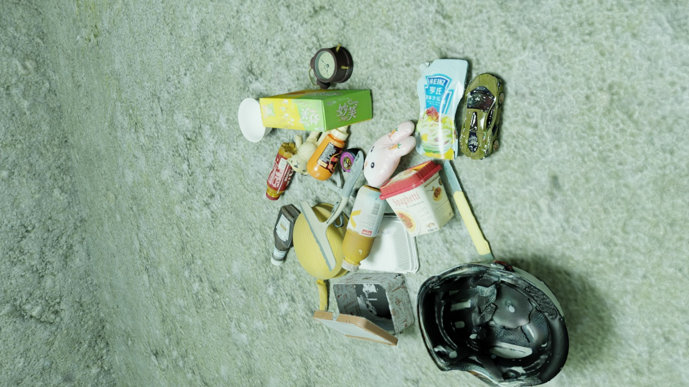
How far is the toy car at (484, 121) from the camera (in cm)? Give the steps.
Opposite edges: (487, 72), (477, 159)
Physical size ≈ 16.0 cm
Size in pixels = sqrt((487 - 477)^2 + (159 - 72)^2) = 88 px
Focal length ≈ 490 px
Depth = focal length * physical size / size in pixels = 490 * 16.0 / 88 = 89.1 cm
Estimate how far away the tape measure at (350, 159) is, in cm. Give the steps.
Opposite edges: (358, 148), (343, 171)
Physical size ≈ 6.5 cm
Size in pixels = sqrt((358 - 343)^2 + (171 - 148)^2) = 27 px
Depth = focal length * physical size / size in pixels = 490 * 6.5 / 27 = 118.0 cm
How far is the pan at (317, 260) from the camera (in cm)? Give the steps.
Opposite edges: (323, 203), (322, 311)
Physical size ≈ 28.7 cm
Size in pixels = sqrt((323 - 322)^2 + (311 - 203)^2) = 108 px
Depth = focal length * physical size / size in pixels = 490 * 28.7 / 108 = 130.2 cm
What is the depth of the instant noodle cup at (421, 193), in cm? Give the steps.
Opposite edges: (406, 169), (428, 233)
Physical size ≈ 13.8 cm
Size in pixels = sqrt((428 - 406)^2 + (233 - 169)^2) = 68 px
Depth = focal length * physical size / size in pixels = 490 * 13.8 / 68 = 99.4 cm
